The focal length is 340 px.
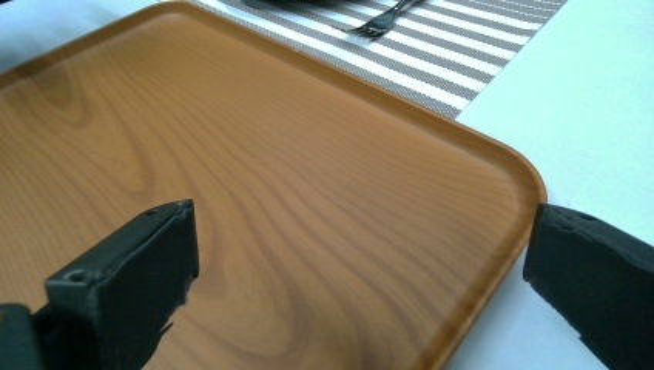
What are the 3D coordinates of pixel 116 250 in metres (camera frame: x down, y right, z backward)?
(0.012, -0.039, -0.063)

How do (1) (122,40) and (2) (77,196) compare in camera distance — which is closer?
(2) (77,196)

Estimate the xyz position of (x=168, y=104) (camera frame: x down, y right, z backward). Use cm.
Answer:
(-5.9, -11.3, -24.1)

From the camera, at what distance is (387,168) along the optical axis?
7.24 inches

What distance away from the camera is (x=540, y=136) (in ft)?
0.63

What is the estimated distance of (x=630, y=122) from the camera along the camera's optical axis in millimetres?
190

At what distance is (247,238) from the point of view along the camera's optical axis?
0.549 ft

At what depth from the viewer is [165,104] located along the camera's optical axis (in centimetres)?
24.3

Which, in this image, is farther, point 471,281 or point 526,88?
point 526,88

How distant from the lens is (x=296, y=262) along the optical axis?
15.6 cm

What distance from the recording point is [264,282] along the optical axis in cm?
15.2

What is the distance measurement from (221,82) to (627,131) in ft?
0.85

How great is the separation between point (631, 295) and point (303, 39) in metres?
0.28

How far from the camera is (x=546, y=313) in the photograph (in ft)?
0.44

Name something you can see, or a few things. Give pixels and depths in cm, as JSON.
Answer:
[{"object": "tray", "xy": [269, 191], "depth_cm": 18.3}]

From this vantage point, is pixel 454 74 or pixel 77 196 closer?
pixel 77 196

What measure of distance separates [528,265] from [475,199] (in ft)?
0.27

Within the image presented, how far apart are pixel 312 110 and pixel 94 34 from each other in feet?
0.78
